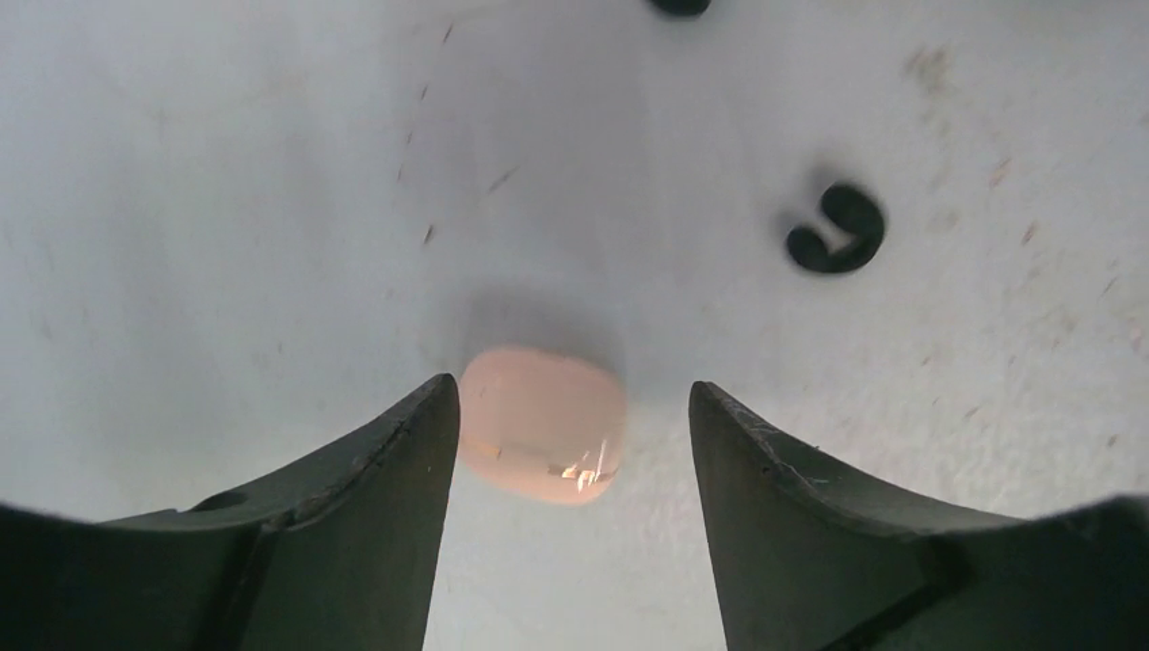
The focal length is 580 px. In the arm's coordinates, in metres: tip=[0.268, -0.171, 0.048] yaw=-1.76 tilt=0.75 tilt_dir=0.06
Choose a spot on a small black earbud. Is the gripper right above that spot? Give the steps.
Small black earbud: pixel (851, 209)
Going straight down, the gripper lands at: (587, 374)
Offset right in the image ≈ 0.070 m
Offset up in the image ≈ 0.047 m
Image right, in the arm's axes = (cos(yaw), sin(yaw)) = (cos(-1.76), sin(-1.76)) = (-0.188, -0.982)
Image up, in the arm's axes = (-sin(yaw), cos(yaw)) = (0.982, -0.188)
Move = offset right * image right + offset up * image up = 0.070 * (-0.188, -0.982) + 0.047 * (0.982, -0.188) = (0.033, -0.078) m
New position = tip + move = (0.268, -0.171) + (0.033, -0.078) = (0.301, -0.249) m
Length of the move = sqrt(0.033^2 + (-0.078)^2) = 0.085 m
Lined up (within 0.02 m)? 0.085 >= 0.02, so no
